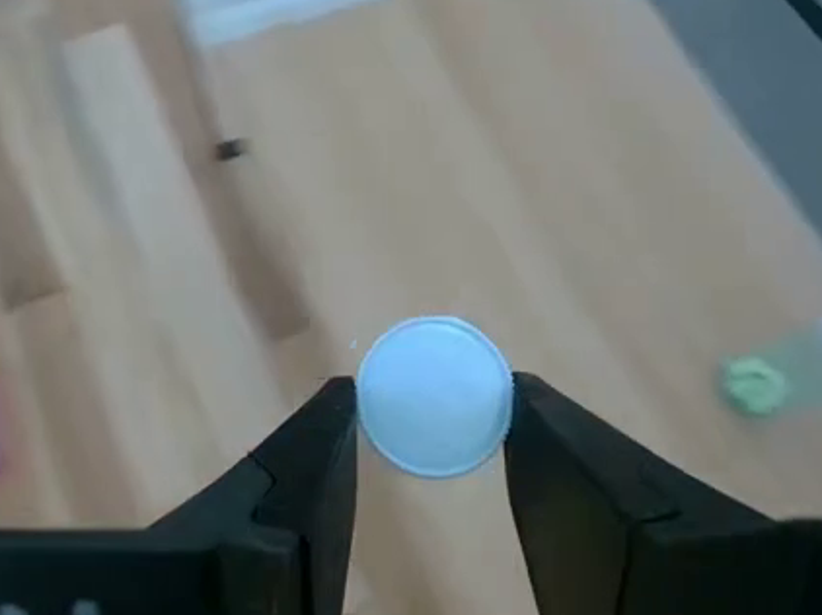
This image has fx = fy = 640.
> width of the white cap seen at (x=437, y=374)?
2.4 cm
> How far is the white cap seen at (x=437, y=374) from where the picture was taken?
10.1 cm
